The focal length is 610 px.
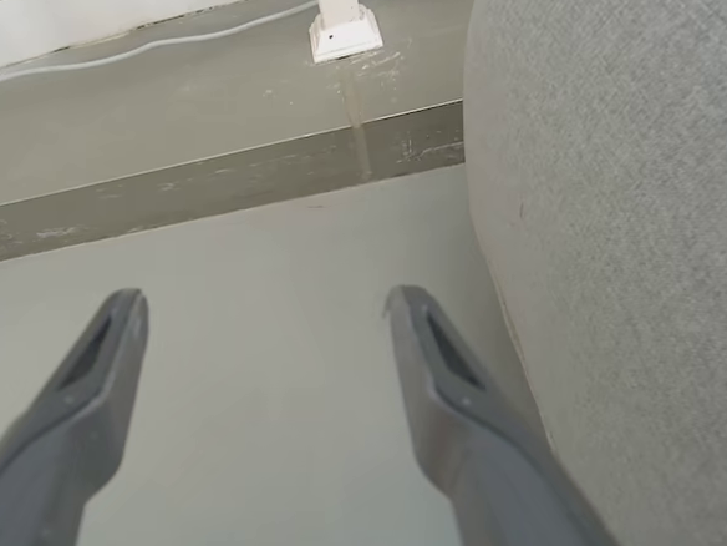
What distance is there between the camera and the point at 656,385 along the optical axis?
7.28 inches

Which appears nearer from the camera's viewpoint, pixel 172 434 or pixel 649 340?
pixel 649 340

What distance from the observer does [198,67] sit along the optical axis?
0.671m

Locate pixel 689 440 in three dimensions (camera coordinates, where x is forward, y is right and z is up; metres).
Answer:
(0.172, 0.081, -0.043)

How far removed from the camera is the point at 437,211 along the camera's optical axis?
570mm

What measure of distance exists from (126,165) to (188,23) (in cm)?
27.6

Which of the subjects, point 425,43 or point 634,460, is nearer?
point 634,460

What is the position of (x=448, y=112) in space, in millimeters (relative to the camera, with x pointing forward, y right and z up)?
(563, 73, 142)

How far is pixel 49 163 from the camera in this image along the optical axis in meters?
0.601

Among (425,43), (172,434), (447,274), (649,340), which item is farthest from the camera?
(425,43)

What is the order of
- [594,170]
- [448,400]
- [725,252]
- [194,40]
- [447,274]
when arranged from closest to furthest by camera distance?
[448,400] → [725,252] → [594,170] → [447,274] → [194,40]

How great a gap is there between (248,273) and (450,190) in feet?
0.659

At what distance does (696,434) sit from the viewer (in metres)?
0.169

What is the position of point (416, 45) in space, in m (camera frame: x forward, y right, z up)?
(0.621, 0.051, 0.226)

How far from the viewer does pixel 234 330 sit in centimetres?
51.7

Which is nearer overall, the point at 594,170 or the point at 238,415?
the point at 594,170

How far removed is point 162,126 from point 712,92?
1.758 ft

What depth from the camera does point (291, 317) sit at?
519 millimetres

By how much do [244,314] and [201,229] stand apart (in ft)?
0.405

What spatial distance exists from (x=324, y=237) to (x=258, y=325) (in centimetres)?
10.9

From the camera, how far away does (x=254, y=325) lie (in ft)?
1.700

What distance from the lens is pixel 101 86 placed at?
0.688m

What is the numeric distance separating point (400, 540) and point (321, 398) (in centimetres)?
11.5
